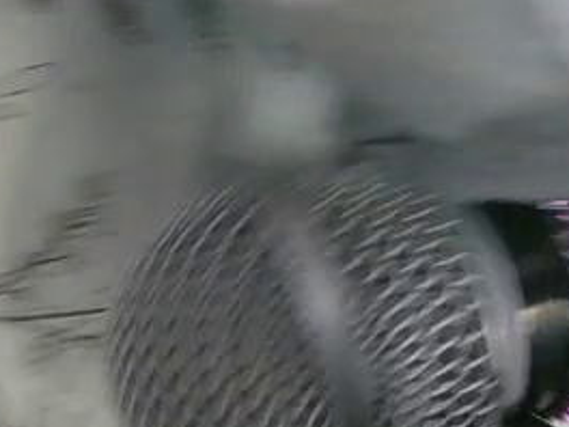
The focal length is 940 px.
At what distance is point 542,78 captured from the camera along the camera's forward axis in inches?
6.50

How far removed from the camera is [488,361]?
0.411 feet

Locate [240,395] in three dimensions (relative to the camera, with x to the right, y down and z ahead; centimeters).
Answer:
(-0.6, 2.4, 11.9)

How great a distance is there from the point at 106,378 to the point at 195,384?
3.7cm

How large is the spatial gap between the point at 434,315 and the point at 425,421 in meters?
0.014

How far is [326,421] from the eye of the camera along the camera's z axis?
11.6 cm

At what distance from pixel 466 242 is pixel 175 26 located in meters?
0.060

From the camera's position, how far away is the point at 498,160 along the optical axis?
162 mm

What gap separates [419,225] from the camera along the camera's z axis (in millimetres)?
126

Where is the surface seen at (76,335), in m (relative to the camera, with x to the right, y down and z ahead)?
(-0.035, 0.020, 0.153)

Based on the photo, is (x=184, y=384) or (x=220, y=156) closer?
(x=184, y=384)

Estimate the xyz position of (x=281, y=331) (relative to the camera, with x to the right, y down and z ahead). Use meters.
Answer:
(-0.001, 0.015, 0.118)

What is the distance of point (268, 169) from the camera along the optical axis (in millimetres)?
157

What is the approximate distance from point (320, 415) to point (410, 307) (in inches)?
0.72

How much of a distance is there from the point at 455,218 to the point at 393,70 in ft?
0.130

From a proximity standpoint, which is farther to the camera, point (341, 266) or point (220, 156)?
point (220, 156)

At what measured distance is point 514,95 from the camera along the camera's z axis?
165 millimetres

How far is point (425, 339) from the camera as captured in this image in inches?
4.76

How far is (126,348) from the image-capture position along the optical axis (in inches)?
5.14
